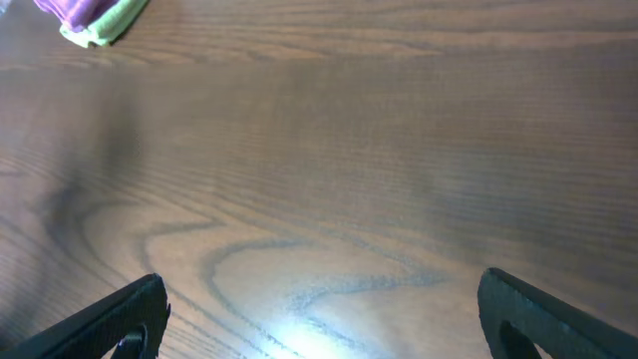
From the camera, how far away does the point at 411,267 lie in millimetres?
228

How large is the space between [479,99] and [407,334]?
0.18 metres

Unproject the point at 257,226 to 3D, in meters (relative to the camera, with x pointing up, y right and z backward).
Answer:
(-0.043, -0.052, -0.286)

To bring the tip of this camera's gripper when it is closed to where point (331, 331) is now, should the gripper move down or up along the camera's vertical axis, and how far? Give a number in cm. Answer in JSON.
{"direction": "down", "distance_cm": 7.7}

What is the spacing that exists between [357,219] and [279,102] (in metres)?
0.15

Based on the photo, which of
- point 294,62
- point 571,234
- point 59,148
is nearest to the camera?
point 571,234

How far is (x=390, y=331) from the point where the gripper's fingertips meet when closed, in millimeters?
151

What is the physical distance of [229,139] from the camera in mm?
333

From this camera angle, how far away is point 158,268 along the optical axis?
313mm

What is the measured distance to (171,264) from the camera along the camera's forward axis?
0.31 metres

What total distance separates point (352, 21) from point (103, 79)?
374 mm

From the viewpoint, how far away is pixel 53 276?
0.37 m

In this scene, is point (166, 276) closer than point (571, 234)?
No

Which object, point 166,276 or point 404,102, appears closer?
point 404,102

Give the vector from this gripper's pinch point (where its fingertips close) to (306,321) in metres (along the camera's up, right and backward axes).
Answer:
(-0.073, -0.007, -0.148)

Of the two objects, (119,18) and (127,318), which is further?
(119,18)

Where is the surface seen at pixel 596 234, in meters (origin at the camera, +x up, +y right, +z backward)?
(-0.034, 0.170, -0.194)

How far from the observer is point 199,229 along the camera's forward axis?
0.31 m

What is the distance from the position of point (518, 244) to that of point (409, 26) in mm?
207

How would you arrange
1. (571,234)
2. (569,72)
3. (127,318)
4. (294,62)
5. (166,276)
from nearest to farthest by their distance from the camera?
(127,318) < (571,234) < (569,72) < (166,276) < (294,62)

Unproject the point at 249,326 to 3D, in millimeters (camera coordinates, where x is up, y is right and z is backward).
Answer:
(-119, -53, -259)

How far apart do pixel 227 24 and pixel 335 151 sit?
0.24m

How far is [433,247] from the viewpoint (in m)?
0.23

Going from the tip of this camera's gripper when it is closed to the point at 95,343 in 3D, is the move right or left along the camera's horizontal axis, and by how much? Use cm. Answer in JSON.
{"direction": "left", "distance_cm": 4.8}

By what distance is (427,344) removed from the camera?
20.9 centimetres

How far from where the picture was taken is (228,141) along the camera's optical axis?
333mm

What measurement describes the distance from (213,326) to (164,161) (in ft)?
0.61
